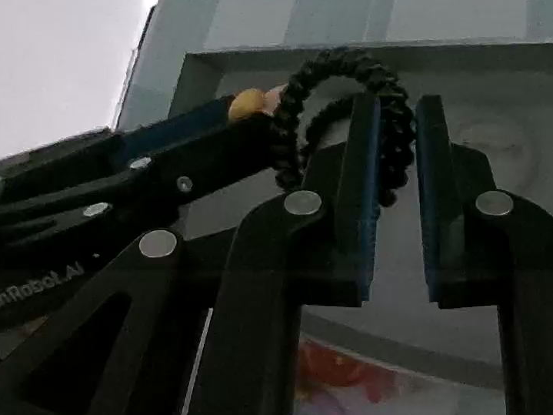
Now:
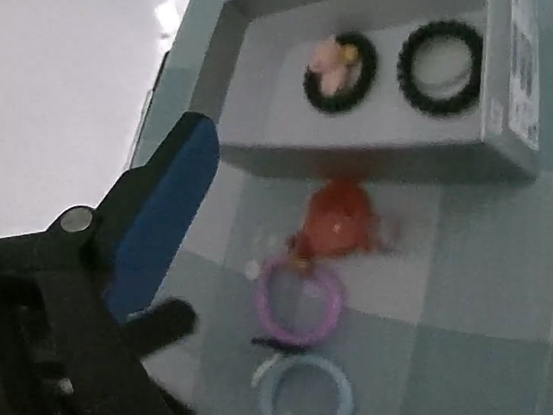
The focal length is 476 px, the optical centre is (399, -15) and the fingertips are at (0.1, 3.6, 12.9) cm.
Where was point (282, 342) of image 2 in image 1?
out of view
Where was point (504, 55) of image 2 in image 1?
out of view
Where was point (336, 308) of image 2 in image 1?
out of view
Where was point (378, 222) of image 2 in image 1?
[392, 376]
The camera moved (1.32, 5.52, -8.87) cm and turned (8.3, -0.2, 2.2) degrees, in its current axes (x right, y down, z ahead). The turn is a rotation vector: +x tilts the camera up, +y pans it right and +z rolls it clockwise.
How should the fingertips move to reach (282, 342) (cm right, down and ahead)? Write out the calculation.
Match in image 1: out of view, so can't triangulate
Estimated depth ≈ 18.5 cm
Right of the camera ≈ -5.9 cm
Down from the camera ≈ 18.0 cm
Offset = (right, down, depth) − fingertips = (-5.9, 18.0, 18.5) − (0.1, 3.6, 12.9) = (-6.0, 14.4, 5.6) cm
Is that point where the fingertips would close? no
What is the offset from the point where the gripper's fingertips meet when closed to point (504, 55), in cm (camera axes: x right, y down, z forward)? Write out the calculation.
Match in image 1: out of view, so can't triangulate
Estimated depth ≈ 17.9 cm
Right of the camera = (x − centre x) × depth ÷ focal length = (504 − 399) × 17.9 ÷ 476 = 3.9 cm
Down from the camera = (y − centre y) × depth ÷ focal length = (55 − (-15)) × 17.9 ÷ 476 = 2.6 cm
Offset = (right, down, depth) − fingertips = (3.9, 2.6, 17.9) − (0.1, 3.6, 12.9) = (3.8, -1.0, 5.0) cm
Is that point where the fingertips would close? no
